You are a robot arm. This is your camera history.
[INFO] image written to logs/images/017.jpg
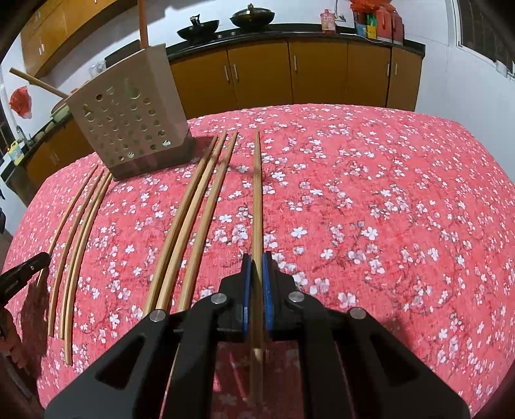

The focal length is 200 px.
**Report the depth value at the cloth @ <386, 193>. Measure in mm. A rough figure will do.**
154

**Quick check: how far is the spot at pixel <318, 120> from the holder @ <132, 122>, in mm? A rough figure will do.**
243

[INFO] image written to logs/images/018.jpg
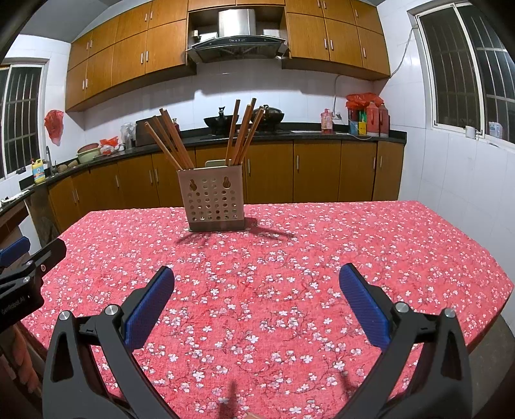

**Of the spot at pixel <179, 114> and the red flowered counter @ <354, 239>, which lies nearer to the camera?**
red flowered counter @ <354, 239>

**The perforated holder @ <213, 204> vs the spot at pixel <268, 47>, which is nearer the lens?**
perforated holder @ <213, 204>

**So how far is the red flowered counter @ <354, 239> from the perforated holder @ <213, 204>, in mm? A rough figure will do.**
304

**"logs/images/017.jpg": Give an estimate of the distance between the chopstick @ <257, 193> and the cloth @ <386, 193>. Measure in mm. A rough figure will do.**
120

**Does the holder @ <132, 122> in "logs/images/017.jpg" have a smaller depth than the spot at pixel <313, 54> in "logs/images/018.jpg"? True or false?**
True.

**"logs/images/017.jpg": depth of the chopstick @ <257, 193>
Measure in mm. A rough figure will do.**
171

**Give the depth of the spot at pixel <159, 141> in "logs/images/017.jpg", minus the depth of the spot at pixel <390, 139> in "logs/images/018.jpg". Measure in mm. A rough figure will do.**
-1267

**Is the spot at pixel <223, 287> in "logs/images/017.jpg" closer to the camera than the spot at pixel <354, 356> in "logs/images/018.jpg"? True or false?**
True.

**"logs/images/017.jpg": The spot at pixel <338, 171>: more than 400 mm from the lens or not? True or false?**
False.

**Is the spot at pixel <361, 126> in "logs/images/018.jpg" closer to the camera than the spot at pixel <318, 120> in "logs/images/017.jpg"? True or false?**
False.

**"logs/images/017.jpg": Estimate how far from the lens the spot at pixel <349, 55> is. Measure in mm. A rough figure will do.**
922

